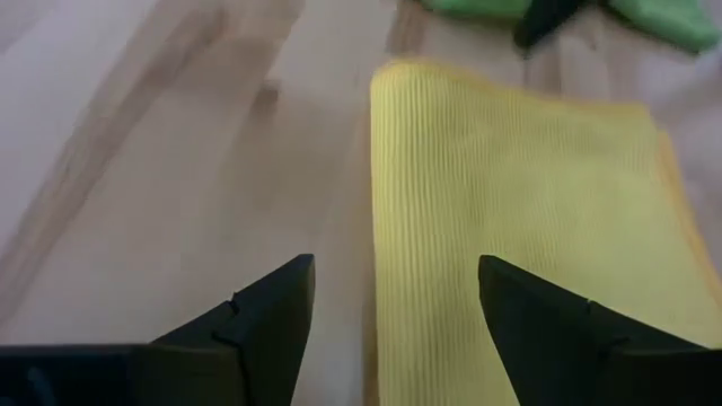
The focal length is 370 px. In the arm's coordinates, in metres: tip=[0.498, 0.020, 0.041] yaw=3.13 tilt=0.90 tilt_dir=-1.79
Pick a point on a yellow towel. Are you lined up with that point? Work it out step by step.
Yellow towel: pixel (525, 178)
Where the gripper would land if lowered straight down: (384, 284)
Gap right in the picture: about 0.062 m
Gap up in the picture: about 0.049 m
Picture right, in the arm's axes = (cos(yaw), sin(yaw)) = (cos(3.13), sin(3.13)) = (-1.000, 0.012)
Picture up, in the arm's axes = (-sin(yaw), cos(yaw)) = (-0.012, -1.000)
Move = gap right * picture right + gap up * picture up = 0.062 * (-1.000, 0.012) + 0.049 * (-0.012, -1.000) = (-0.063, -0.048) m
Goal = tip + move = (0.498, 0.020) + (-0.063, -0.048) = (0.435, -0.028) m
Distance to move = sqrt((-0.063)^2 + (-0.048)^2) = 0.079 m
Lined up (within 0.02 m)? 0.079 >= 0.02, so no
